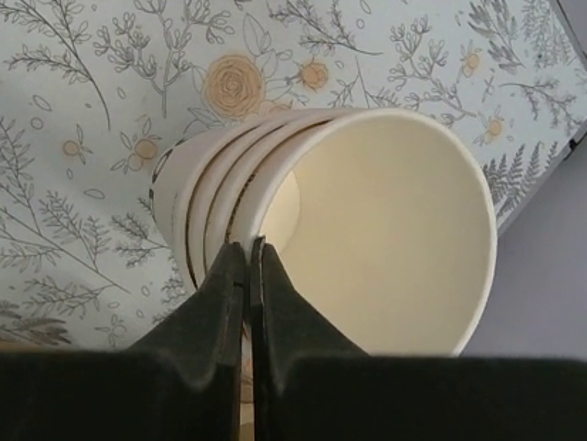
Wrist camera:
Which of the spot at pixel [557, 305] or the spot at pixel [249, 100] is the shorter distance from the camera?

The spot at pixel [249, 100], it seems.

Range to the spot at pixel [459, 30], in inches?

15.9in.

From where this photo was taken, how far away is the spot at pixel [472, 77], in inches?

16.5in from the camera.

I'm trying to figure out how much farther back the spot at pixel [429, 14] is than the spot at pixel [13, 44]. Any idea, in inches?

It's 4.5in farther away.

